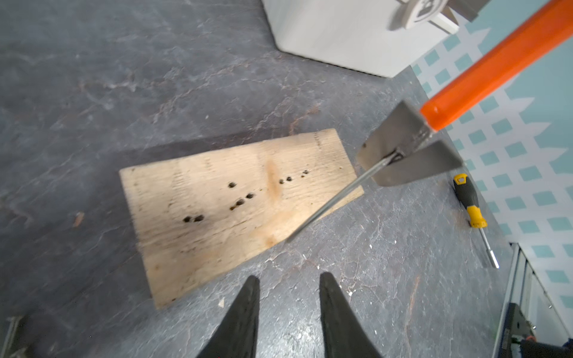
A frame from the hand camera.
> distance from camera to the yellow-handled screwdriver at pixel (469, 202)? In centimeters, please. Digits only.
41.7
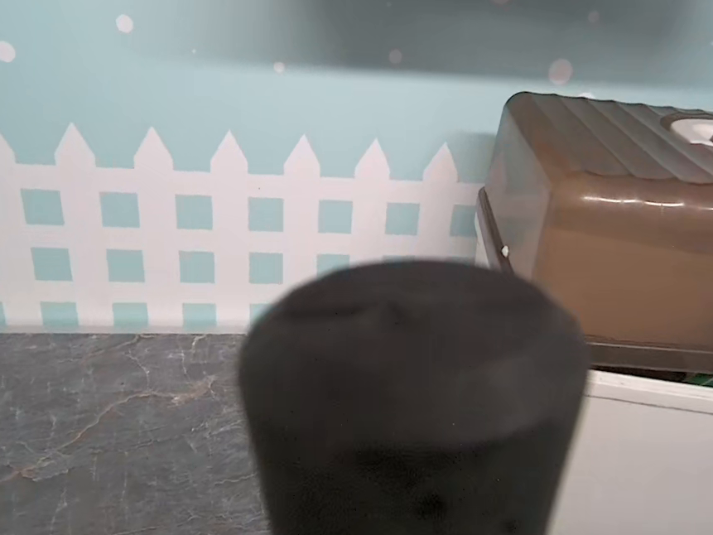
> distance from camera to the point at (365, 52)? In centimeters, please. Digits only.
43.0
